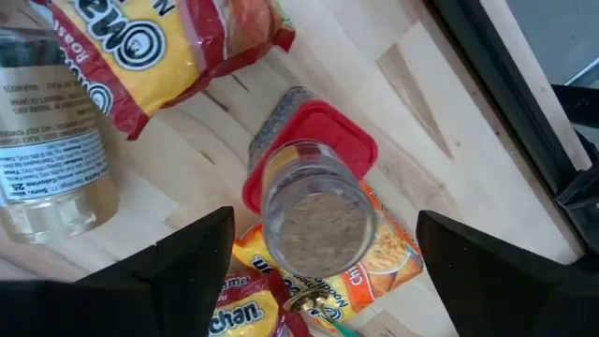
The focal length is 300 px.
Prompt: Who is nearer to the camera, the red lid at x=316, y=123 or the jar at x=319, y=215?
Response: The jar

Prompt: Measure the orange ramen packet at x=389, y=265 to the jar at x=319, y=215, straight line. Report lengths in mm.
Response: 170 millimetres

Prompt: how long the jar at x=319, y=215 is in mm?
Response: 58 millimetres

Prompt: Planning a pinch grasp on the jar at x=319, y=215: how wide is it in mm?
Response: 36 millimetres

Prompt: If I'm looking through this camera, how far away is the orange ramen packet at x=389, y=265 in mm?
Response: 242 millimetres

